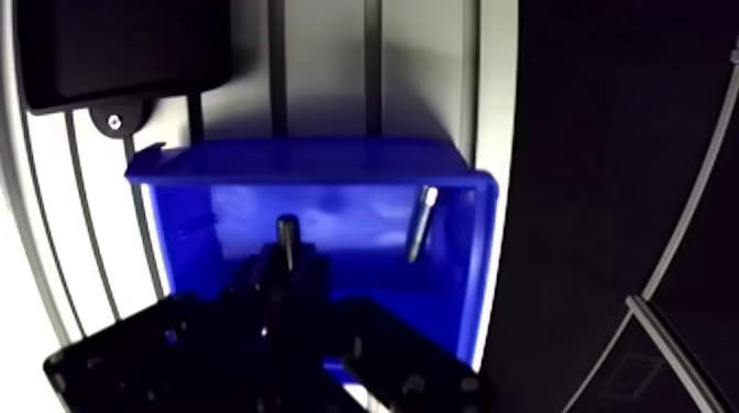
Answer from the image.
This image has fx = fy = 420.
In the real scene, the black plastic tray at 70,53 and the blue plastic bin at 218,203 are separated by 0.141 meters, point to point.
